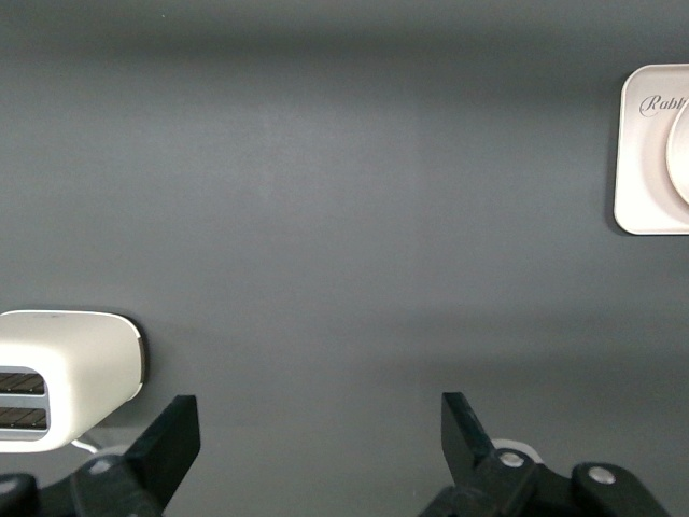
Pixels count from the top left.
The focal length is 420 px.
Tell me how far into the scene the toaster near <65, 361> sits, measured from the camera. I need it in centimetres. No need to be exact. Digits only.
46

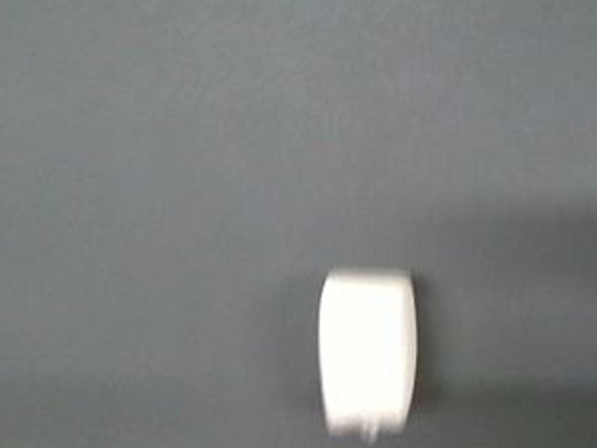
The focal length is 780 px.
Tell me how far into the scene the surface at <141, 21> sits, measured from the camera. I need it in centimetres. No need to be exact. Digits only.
34

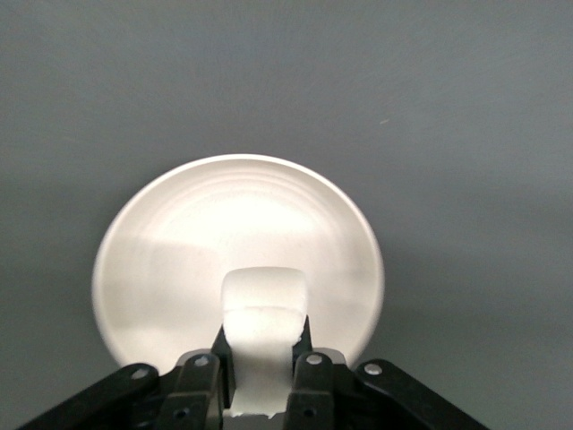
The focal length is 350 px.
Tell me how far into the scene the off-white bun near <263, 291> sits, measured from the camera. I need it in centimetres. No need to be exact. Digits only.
14

